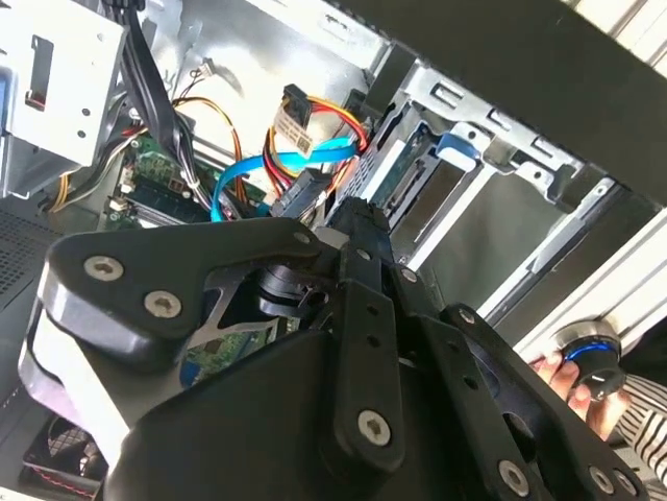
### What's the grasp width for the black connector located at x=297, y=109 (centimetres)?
1.2 cm

